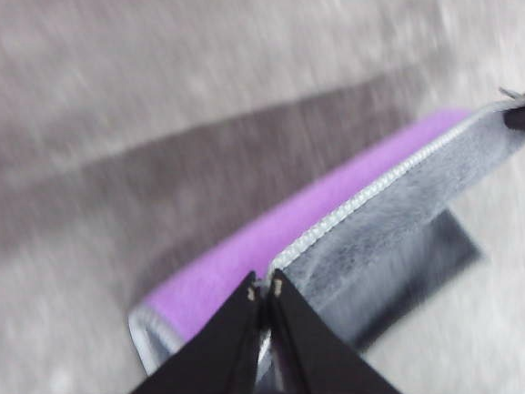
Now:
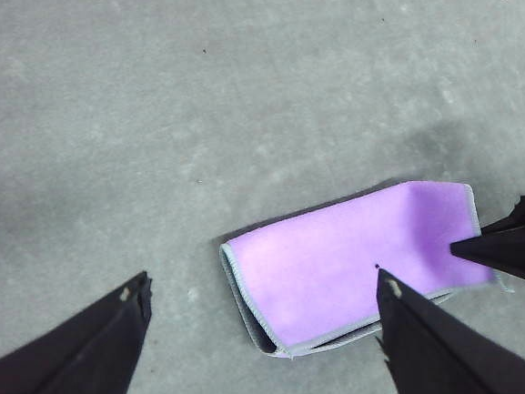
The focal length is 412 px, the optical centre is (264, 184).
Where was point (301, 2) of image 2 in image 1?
out of view
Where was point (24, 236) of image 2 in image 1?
out of view
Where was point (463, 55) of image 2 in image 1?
out of view
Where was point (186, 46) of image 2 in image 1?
out of view
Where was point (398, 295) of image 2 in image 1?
on the gripper
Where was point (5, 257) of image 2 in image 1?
out of view
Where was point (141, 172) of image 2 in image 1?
out of view
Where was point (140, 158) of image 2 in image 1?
out of view
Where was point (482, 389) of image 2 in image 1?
on the gripper
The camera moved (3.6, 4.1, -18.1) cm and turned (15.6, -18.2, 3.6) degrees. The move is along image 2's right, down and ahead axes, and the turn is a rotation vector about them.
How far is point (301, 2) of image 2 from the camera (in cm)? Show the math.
Match in image 1: out of view, so can't triangulate
Depth by eye ≈ 46.4 cm
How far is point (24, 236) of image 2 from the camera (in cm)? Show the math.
Match in image 1: out of view, so can't triangulate
Depth by eye ≈ 30.9 cm
